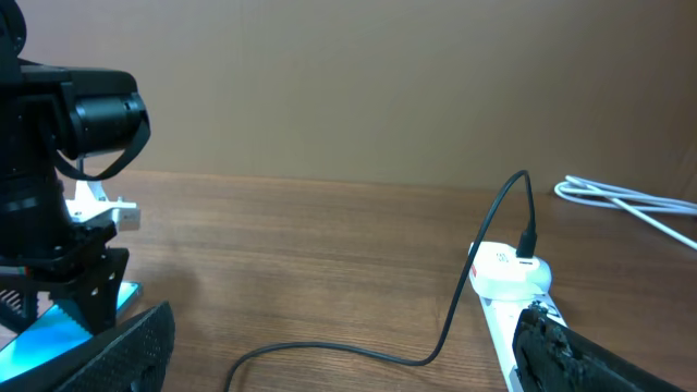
Query: Forward distance along the gripper's pointing direction, fingertips to the socket seen at x=502, y=272 (mm)? Roughly is fine. Digits only.
Result: 197
Query: You're trying to reach the socket seen at x=502, y=272. Move left or right?
Result: right
